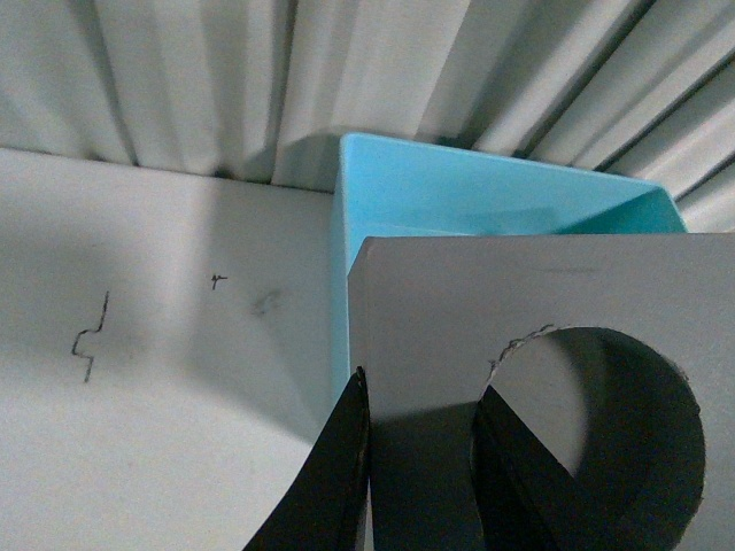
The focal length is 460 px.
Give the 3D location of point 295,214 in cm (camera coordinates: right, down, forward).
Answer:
(-6.8, -6.5, 43.6)

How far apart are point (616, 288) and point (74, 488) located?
328mm

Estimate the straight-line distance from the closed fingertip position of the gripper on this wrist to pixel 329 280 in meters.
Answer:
0.306

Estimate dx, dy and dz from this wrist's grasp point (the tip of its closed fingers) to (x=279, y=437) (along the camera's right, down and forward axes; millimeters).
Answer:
(-72, 90, 227)

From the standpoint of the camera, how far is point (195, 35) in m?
0.297

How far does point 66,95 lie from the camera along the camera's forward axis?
0.344 m

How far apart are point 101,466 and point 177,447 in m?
0.046

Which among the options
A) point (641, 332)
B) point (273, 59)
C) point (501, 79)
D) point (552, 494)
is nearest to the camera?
point (552, 494)

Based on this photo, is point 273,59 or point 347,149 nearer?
point 273,59

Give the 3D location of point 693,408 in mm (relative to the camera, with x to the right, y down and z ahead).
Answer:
(66, 25, 92)

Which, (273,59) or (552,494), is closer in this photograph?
(552,494)

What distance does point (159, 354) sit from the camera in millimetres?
339

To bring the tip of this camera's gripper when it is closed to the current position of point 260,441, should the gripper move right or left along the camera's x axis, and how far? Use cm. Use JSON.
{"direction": "left", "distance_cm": 8.5}

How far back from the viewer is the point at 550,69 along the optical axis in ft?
1.083

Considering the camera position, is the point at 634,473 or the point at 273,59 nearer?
the point at 634,473

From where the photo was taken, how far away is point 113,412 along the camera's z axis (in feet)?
1.020

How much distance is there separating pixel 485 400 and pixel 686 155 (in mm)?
434

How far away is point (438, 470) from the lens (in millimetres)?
84

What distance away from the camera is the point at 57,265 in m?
0.355

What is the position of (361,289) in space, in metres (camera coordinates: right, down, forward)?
(-0.001, 0.002, 0.093)

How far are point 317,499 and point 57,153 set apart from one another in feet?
1.484

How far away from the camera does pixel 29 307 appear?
33.4 cm

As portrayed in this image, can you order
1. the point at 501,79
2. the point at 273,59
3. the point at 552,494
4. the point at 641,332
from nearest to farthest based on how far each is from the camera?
the point at 552,494, the point at 641,332, the point at 273,59, the point at 501,79

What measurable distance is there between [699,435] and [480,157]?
1.072ft

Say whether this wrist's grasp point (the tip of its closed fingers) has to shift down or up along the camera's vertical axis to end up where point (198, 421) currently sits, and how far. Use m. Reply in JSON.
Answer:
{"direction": "down", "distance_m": 0.077}

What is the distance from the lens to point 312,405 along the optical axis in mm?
346

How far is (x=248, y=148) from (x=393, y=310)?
34.9 centimetres
